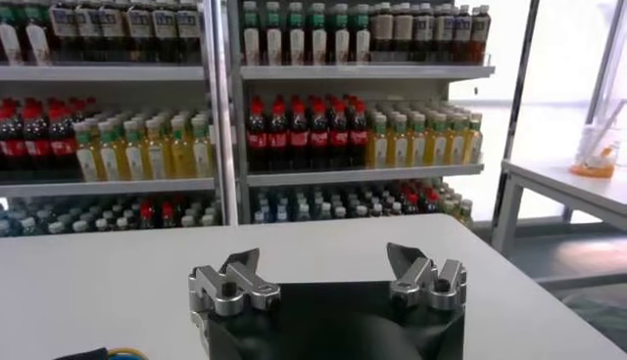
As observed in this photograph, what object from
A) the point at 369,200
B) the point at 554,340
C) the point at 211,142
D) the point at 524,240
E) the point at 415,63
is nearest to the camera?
the point at 554,340

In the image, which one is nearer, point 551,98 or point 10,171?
point 10,171

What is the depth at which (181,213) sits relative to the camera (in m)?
1.198

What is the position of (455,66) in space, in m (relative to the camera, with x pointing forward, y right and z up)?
(1.123, 0.479, 0.410)

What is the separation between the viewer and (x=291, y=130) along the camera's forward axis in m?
1.117

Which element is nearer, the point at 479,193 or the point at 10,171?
the point at 10,171

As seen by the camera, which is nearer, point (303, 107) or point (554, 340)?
point (554, 340)

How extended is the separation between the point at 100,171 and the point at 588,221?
285.2 centimetres

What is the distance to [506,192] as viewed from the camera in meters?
1.092

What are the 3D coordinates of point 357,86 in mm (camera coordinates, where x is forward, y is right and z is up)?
(1434, 176, 431)

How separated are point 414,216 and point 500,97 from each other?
1.465m

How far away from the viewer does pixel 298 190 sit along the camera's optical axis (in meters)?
1.360

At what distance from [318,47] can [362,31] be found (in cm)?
15.5

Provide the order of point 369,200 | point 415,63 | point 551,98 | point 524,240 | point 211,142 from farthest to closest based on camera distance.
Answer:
point 524,240
point 551,98
point 369,200
point 415,63
point 211,142

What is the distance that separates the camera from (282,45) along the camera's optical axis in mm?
1078

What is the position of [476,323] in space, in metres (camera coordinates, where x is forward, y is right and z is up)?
(0.376, 0.186, -0.163)

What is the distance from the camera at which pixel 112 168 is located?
1.065 m

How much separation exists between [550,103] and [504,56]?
0.481m

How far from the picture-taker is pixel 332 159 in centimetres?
116.7

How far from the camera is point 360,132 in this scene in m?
1.140

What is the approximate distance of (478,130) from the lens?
3.956 feet

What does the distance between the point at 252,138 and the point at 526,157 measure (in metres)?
1.723

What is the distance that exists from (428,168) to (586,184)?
0.458 metres
